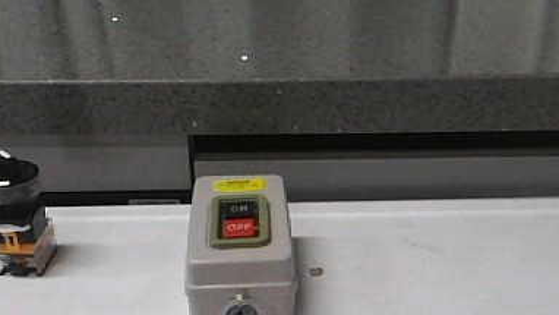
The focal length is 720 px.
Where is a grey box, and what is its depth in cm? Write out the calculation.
Pixel: (240, 258)
Opposite edges: (186, 256), (295, 252)
Size in pixels = sqrt((295 - 186)^2 + (256 - 252)^2) = 109 px
True size ≈ 5.6 cm
Distance = focal length * true size / size in pixels = 720 * 5.6 / 109 = 37.0 cm
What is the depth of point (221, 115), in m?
0.483
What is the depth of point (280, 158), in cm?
51.6
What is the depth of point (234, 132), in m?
0.489
